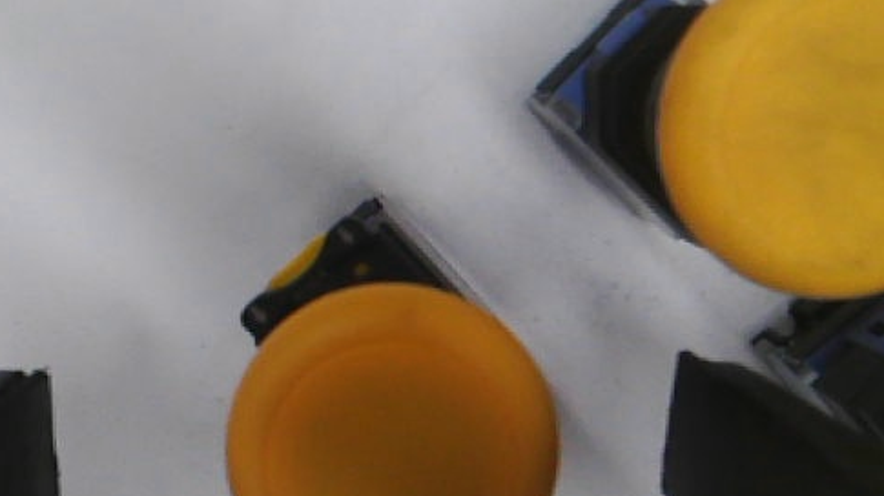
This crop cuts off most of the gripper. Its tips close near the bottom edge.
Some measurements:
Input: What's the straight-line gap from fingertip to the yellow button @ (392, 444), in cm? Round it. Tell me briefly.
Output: Around 2 centimeters, I'd say.
